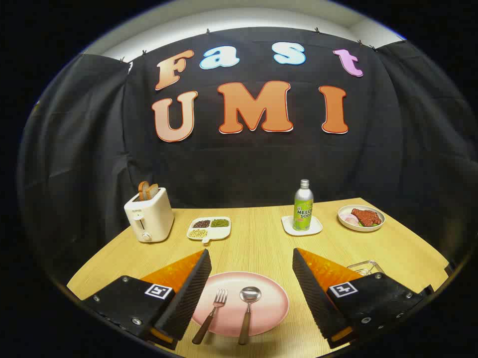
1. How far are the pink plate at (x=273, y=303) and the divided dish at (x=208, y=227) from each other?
0.373 m
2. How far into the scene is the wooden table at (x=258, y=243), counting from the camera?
0.454 m
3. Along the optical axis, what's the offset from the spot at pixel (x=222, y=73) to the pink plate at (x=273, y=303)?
-0.430 m
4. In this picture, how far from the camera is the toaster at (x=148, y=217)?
0.439 m
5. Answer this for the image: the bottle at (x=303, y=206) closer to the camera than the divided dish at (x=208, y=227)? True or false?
True
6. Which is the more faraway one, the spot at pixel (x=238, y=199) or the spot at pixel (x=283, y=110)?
The spot at pixel (x=238, y=199)
